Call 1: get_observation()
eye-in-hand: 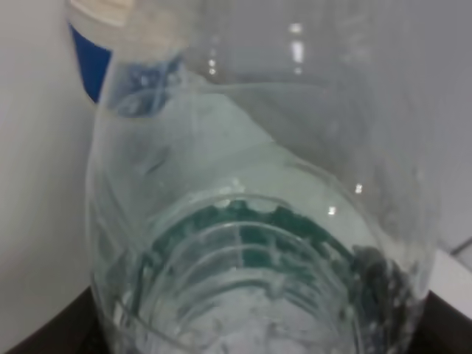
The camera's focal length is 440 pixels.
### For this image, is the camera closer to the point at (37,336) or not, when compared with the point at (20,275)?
yes

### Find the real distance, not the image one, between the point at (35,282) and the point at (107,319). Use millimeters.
Around 178 mm, point to point.

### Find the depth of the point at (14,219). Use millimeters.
It's 260 mm away.

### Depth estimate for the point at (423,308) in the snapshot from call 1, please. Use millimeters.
86 mm.

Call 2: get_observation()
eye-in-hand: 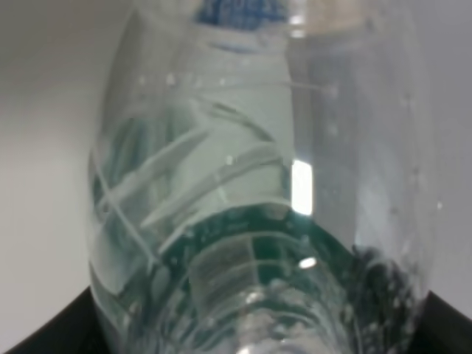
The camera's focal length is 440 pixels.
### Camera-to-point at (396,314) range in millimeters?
90 mm, roughly.

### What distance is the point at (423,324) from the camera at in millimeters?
It's about 81 mm away.

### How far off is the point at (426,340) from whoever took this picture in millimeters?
About 77 mm from the camera.

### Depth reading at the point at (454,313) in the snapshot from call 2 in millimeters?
I'd say 84 mm.

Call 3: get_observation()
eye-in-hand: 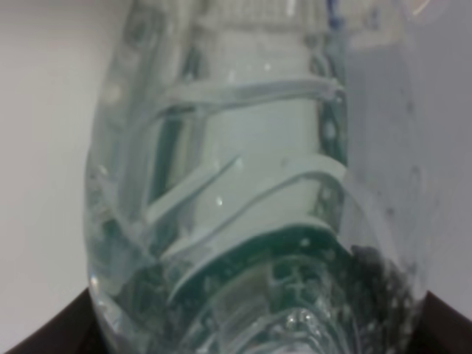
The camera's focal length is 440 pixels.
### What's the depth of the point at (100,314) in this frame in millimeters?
Looks like 86 mm.

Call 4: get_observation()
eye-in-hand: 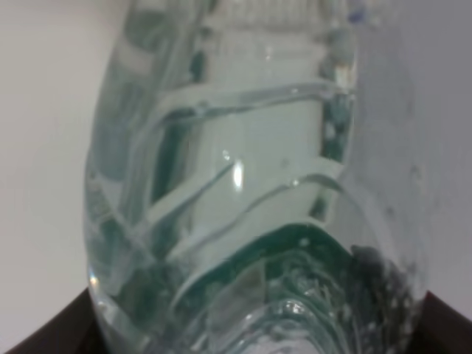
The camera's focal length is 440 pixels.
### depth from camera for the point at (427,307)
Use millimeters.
About 86 mm.

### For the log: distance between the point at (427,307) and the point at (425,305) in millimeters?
~1 mm

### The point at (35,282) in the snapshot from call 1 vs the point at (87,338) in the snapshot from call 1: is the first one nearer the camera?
no

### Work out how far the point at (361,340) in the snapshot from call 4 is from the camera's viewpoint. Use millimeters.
Roughly 108 mm from the viewpoint.

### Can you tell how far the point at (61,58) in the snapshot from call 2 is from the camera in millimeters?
206 mm from the camera.

